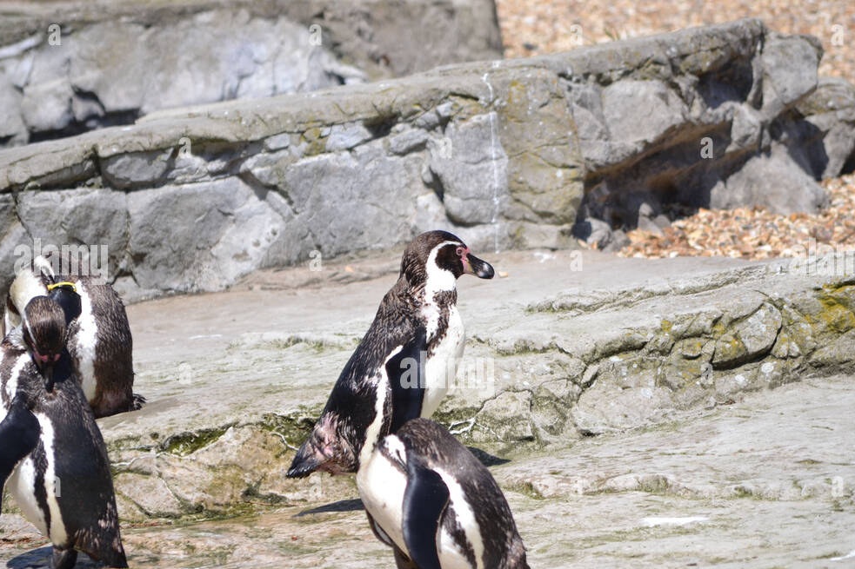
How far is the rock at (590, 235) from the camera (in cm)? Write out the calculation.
Edge pixels: (576, 222), (609, 241)
Real size ≈ 29.9 cm
Size in the image = √((609 − 576)² + (241 − 222)²) = 38 px
Focal length ≈ 2350 px
Depth = focal length × real size / size in the image = 2350 × 29.9 / 38 = 1849.1 cm
